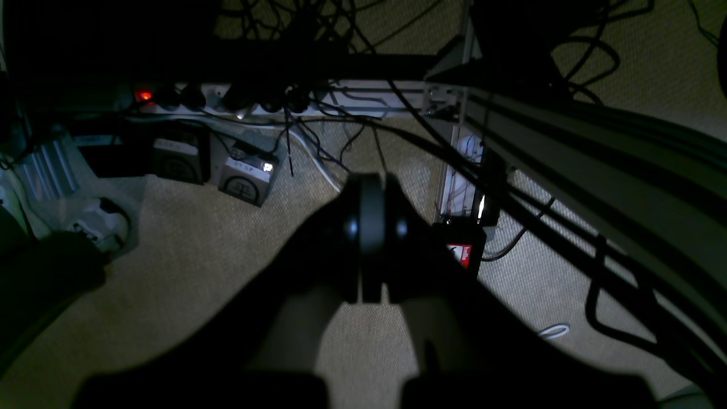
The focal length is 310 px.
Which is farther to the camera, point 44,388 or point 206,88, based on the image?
point 44,388

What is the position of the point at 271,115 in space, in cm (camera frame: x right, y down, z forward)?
(-17.8, -16.8, 55.9)

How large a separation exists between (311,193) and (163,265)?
0.44 m

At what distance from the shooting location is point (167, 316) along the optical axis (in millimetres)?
844

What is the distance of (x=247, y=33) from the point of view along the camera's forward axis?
1.728 feet

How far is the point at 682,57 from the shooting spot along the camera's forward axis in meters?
0.61

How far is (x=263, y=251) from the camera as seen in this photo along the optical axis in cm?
73.6

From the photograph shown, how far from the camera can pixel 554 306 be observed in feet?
2.81

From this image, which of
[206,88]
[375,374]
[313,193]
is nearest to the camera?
[206,88]

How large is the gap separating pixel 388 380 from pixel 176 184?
0.81 metres

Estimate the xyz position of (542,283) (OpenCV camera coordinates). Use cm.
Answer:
(46.2, 20.3, 82.4)

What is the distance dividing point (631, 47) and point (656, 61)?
2.54 inches

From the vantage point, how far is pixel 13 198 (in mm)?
602

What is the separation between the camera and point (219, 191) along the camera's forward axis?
2.209 ft

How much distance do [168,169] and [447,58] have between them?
0.56 m

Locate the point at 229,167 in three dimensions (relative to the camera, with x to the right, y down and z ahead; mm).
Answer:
(-284, -81, 626)

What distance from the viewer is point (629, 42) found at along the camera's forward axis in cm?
60.6

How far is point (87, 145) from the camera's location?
59.5 cm

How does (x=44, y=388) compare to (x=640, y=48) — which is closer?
(x=640, y=48)

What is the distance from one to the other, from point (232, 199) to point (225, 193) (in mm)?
33

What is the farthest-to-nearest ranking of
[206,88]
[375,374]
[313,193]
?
[375,374], [313,193], [206,88]

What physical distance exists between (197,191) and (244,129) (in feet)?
0.62

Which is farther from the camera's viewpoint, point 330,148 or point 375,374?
point 375,374
